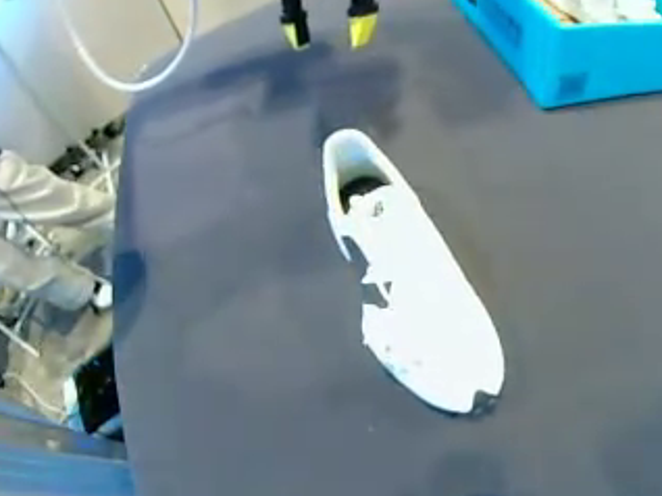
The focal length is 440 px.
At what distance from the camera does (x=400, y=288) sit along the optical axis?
14.88 inches

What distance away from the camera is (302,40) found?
19.57 inches

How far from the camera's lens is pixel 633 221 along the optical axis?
0.416 meters

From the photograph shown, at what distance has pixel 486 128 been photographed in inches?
21.03

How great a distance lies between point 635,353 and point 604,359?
36mm

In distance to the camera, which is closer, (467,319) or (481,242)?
(467,319)

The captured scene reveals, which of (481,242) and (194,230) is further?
(194,230)

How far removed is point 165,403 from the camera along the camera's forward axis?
47.8 cm

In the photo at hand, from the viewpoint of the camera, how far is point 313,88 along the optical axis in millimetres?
665

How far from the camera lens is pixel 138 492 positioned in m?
0.437

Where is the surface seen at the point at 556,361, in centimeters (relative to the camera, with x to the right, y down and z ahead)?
(21.5, 10.5, 36.9)

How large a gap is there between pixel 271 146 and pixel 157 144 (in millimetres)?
253

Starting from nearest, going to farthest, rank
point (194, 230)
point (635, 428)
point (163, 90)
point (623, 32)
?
1. point (635, 428)
2. point (623, 32)
3. point (194, 230)
4. point (163, 90)

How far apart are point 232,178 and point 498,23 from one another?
43.4 cm

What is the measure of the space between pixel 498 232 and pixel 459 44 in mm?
368

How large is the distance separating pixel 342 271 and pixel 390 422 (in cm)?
17.1

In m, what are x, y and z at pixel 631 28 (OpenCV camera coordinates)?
(0.328, -0.304, 0.406)

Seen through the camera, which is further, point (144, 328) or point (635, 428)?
point (144, 328)

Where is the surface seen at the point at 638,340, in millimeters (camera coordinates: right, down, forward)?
(303, 82, 352)

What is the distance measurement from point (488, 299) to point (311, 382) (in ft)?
0.655

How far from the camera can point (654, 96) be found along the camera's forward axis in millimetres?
504

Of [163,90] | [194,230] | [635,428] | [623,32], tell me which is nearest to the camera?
[635,428]

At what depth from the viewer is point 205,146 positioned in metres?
0.672
